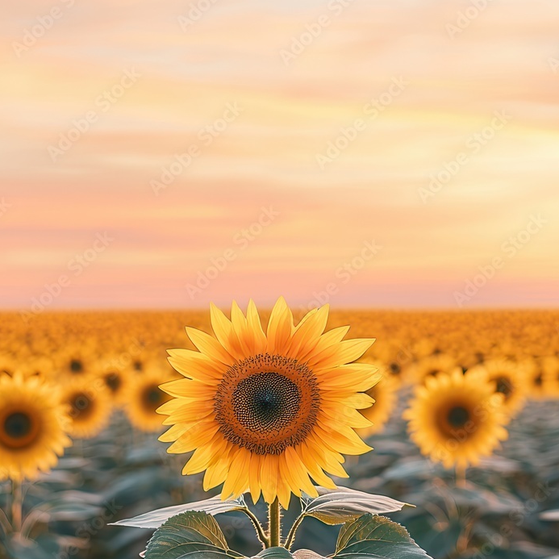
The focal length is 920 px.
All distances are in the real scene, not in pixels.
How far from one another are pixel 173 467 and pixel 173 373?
10.1 feet

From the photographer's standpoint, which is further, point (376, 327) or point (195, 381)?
point (376, 327)

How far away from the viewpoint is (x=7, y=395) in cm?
814

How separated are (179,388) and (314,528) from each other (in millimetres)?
6828

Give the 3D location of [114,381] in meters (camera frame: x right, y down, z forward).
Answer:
(-2.36, 1.47, 13.14)

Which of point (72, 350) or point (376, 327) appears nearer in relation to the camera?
point (72, 350)

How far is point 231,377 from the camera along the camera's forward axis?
264cm

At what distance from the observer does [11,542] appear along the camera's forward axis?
715cm

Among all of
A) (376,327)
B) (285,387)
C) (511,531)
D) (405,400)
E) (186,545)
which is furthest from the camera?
(376,327)

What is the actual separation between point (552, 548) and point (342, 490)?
1005 centimetres

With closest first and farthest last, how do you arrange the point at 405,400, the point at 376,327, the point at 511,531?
the point at 511,531 → the point at 405,400 → the point at 376,327

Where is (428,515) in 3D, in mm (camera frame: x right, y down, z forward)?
(1431, 2269, 8799)

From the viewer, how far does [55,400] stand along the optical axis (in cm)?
816

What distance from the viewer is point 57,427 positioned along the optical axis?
26.5ft

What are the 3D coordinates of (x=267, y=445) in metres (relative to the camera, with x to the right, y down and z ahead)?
(-0.04, 0.49, 2.68)

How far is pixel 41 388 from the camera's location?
26.9 feet

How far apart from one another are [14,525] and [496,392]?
265 inches

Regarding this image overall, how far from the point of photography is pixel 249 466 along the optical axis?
2678mm

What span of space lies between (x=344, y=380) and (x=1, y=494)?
6004 millimetres

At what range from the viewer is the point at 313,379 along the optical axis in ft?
8.65

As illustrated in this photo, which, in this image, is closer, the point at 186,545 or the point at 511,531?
the point at 186,545

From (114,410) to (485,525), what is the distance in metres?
9.53

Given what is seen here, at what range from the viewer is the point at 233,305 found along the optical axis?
2.50 m
